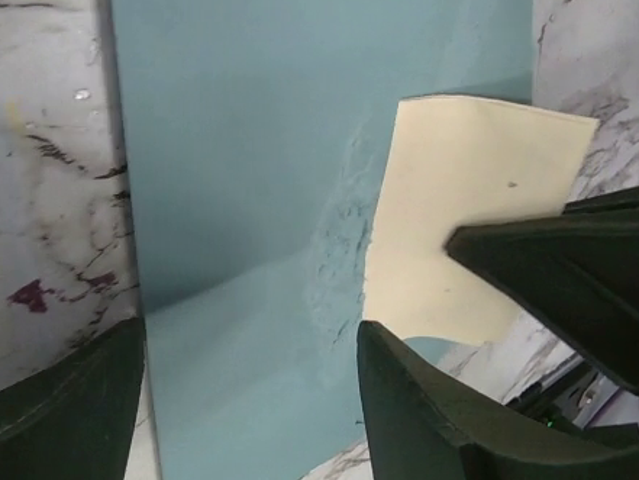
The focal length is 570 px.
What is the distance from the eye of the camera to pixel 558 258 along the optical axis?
204 millimetres

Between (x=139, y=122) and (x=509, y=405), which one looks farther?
(x=509, y=405)

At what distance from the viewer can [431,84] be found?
18.5 centimetres

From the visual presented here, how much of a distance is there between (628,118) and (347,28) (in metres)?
0.220

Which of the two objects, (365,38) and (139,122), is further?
(365,38)

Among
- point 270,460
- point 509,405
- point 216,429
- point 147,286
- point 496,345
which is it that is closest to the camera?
point 147,286

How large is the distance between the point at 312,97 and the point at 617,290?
0.124 m

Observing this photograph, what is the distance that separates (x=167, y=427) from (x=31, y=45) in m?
0.119

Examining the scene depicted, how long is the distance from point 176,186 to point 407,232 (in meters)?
0.101

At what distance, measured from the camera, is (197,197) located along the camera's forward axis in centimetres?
14.3

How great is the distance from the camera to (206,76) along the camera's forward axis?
129mm

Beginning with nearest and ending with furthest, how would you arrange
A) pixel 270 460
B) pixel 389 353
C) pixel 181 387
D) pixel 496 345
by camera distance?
1. pixel 389 353
2. pixel 181 387
3. pixel 270 460
4. pixel 496 345

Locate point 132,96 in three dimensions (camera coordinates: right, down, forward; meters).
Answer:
(-0.040, -0.031, 0.119)

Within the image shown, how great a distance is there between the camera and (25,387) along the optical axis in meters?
0.092

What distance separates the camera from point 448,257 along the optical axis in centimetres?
22.6

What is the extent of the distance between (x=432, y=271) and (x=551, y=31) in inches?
3.95

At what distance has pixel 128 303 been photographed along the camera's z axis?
0.470 ft

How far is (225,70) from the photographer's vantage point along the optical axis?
0.433ft

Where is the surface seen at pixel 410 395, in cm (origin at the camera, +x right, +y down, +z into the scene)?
(1.5, 2.5, 9.4)

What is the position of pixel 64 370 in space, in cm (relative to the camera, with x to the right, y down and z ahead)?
(-4.7, 2.4, 10.1)

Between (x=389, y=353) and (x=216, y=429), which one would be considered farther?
(x=216, y=429)

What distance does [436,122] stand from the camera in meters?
0.193

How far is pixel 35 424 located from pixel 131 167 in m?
0.066
